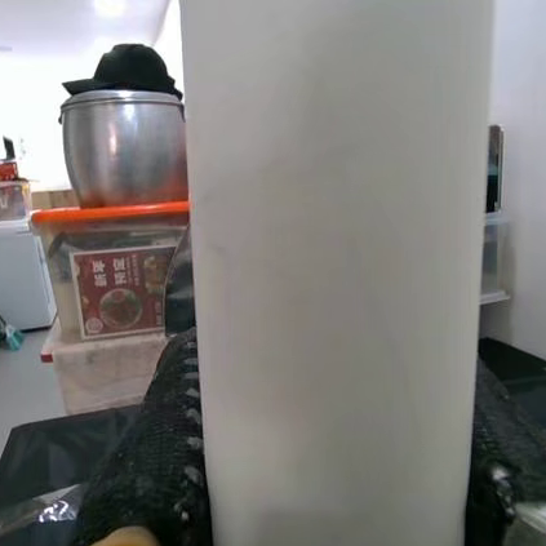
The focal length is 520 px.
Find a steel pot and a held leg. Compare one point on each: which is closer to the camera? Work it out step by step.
Steel pot: at (120, 147), depth ≈ 115.6 cm
Held leg: at (337, 311), depth ≈ 5.4 cm
Comparison: 5.4 < 115.6
Closer: held leg
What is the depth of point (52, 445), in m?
0.729
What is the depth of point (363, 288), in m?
0.055
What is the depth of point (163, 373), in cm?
7.4
